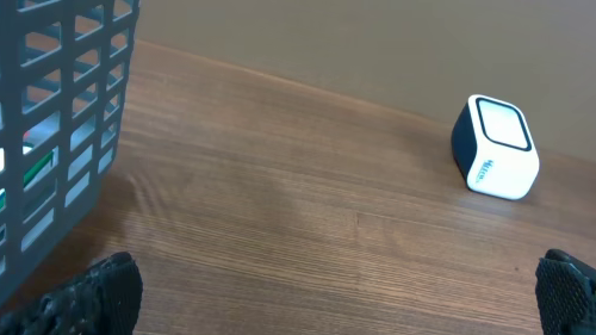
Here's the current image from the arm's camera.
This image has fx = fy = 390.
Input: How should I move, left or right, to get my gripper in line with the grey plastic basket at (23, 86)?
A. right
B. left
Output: B
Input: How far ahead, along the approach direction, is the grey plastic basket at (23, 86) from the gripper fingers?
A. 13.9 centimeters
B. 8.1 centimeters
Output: B
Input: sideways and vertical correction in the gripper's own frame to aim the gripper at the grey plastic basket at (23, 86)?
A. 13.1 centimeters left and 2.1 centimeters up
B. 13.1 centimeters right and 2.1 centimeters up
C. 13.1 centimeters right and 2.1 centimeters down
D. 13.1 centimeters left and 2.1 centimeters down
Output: A
